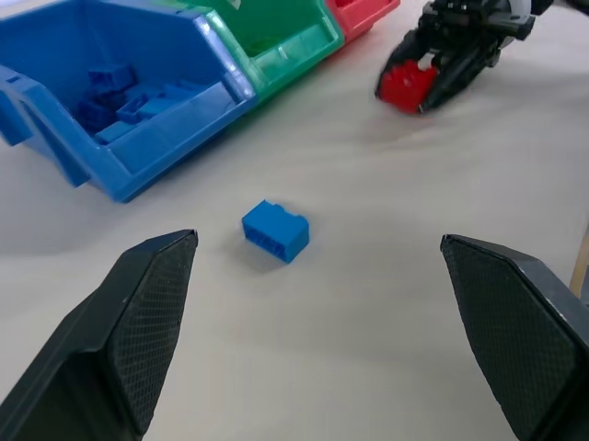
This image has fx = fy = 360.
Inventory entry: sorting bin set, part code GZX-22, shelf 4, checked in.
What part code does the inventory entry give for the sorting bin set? The part code given for the sorting bin set is GZX-22.
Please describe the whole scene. A blue toy brick lies on a pale surface between two dark gripper fingers. Behind it are blue, green and red bins in a row, and the blue one holds more blue pieces. At the upper right, another dark gripper or mechanical device is next to something red.
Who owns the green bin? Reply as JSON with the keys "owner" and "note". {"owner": null, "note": "The photo can't show who owns the green bin."}
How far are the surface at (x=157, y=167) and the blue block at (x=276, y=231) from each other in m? 0.084
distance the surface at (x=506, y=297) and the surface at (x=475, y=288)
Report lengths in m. 0.013
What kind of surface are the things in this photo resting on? A plain, pale tabletop
